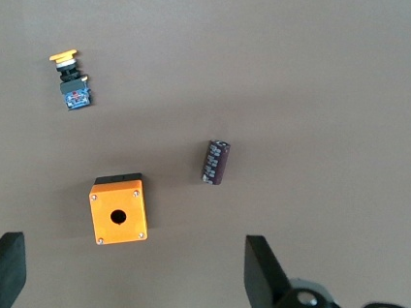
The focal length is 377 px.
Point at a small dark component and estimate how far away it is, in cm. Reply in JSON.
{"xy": [215, 162], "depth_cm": 54.6}
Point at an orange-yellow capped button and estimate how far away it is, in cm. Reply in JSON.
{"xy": [71, 78], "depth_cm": 52.1}
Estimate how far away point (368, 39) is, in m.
0.548
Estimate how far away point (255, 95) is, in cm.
55.7
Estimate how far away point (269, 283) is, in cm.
11.5
